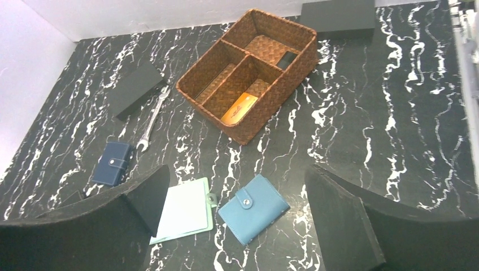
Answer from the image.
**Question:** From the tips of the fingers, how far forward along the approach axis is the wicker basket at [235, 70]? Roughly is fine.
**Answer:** ~35 cm.

